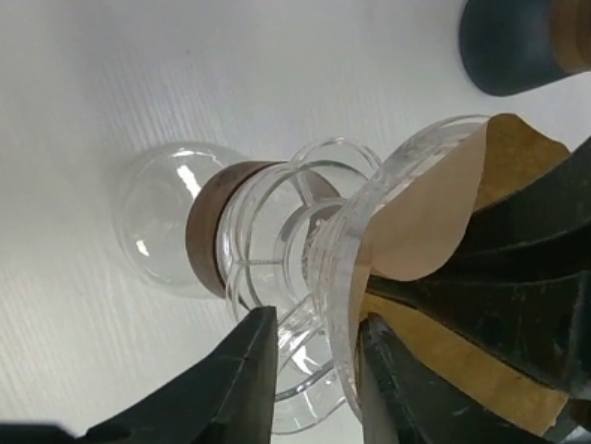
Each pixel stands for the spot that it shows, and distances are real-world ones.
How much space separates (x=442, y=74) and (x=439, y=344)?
1.049ft

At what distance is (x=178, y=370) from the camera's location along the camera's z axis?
352 millimetres

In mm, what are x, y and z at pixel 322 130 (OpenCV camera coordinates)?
(18, -60, 391)

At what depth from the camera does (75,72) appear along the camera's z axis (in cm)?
30.4

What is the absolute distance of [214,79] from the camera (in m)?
0.346

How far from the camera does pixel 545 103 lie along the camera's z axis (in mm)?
520

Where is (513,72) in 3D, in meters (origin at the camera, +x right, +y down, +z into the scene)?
(0.164, -0.112, 0.438)

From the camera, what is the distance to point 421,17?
16.86 inches

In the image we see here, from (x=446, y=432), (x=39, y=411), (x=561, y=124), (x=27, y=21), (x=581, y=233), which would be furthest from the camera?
(x=561, y=124)

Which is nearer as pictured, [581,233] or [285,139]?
[581,233]

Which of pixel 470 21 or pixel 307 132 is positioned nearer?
pixel 307 132

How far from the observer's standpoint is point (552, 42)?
15.73 inches

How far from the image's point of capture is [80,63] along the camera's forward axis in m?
0.305

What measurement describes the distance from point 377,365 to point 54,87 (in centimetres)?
25.6

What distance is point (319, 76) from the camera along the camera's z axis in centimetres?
38.6

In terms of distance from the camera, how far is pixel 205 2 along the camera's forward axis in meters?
0.338

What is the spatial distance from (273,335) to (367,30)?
31.6 centimetres

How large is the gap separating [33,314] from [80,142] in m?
0.093

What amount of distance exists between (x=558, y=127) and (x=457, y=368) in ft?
1.416

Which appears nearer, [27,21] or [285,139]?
[27,21]

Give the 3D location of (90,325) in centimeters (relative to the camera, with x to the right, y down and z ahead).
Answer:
(-11.2, 5.7, 32.1)

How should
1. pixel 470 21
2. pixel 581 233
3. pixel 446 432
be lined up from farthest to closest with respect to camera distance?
pixel 470 21, pixel 581 233, pixel 446 432

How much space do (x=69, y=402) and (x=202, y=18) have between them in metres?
0.227
